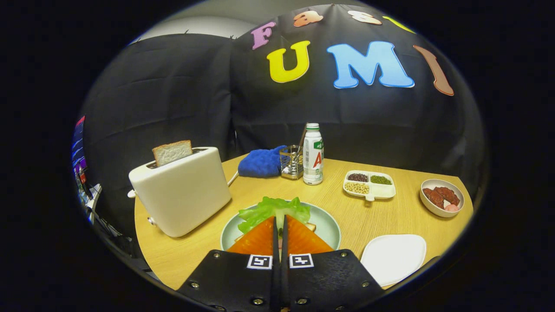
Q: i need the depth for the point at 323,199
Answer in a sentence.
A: In this image, the depth of the point at 323,199 is roughly 35.5 cm.
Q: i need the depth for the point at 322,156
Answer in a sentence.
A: In this image, the depth of the point at 322,156 is roughly 41.9 cm.
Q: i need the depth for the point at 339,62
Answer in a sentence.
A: In this image, the depth of the point at 339,62 is roughly 44.1 cm.
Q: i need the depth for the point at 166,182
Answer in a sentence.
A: In this image, the depth of the point at 166,182 is roughly 18.8 cm.
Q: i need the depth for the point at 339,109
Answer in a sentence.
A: In this image, the depth of the point at 339,109 is roughly 54.5 cm.
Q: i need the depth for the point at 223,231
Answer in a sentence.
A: In this image, the depth of the point at 223,231 is roughly 21.5 cm.
